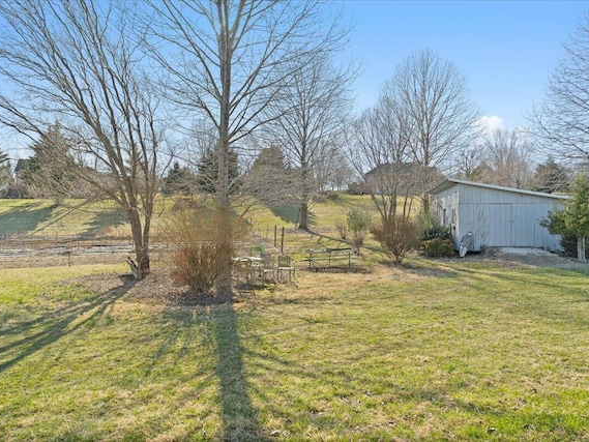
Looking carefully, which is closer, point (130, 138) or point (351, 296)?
point (351, 296)

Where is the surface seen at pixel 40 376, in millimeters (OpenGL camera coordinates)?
(-2617, -1602, -4044)

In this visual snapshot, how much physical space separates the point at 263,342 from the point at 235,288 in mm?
4057

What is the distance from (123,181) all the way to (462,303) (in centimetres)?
795

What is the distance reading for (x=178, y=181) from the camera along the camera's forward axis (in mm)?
9911

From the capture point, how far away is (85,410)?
10.7 feet

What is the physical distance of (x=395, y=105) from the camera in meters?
21.6

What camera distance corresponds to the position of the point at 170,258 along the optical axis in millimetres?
7879

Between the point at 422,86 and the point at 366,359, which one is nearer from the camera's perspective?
the point at 366,359

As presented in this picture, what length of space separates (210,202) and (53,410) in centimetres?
581

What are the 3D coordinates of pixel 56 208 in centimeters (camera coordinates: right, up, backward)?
(-2122, 111, -3492)

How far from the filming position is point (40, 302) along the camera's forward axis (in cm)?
745

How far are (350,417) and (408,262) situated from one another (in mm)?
10591

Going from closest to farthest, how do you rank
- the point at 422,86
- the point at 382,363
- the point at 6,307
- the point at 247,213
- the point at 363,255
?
the point at 382,363 → the point at 6,307 → the point at 247,213 → the point at 363,255 → the point at 422,86

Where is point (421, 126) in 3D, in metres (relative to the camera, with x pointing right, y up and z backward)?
(7.65, 5.66, -23.25)

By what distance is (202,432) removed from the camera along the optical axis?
287cm

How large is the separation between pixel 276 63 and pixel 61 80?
4.79m

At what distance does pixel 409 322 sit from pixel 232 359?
9.33ft

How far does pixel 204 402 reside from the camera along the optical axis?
3346 mm

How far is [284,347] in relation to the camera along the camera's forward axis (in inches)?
190

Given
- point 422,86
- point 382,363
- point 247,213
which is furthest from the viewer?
point 422,86

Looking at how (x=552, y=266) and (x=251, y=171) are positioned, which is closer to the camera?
(x=251, y=171)

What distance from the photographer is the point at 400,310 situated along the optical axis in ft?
22.1
